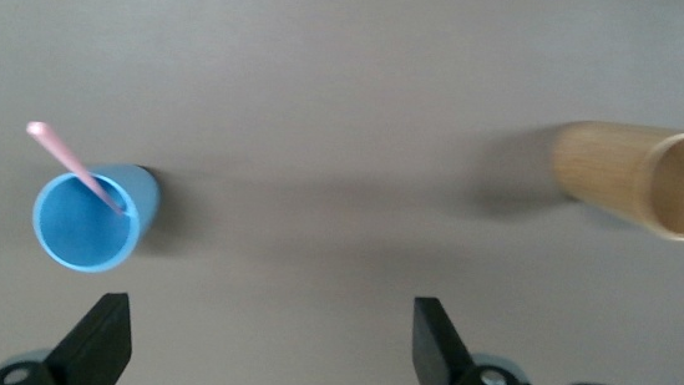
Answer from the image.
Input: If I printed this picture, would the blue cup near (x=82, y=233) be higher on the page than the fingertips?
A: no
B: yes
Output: B: yes
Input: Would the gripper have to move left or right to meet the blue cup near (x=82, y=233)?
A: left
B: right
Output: A: left
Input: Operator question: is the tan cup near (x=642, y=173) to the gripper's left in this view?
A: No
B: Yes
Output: A: No
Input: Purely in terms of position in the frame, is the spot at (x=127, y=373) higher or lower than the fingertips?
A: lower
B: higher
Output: A: lower
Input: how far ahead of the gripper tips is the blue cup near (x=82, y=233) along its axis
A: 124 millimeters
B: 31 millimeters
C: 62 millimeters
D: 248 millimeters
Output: D: 248 millimeters
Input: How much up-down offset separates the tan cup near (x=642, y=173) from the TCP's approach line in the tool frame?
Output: up by 6 millimeters
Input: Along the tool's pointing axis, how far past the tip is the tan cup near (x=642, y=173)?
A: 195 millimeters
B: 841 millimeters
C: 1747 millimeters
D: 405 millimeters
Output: A: 195 millimeters
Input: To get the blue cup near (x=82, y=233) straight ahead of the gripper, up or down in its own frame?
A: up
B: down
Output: B: down
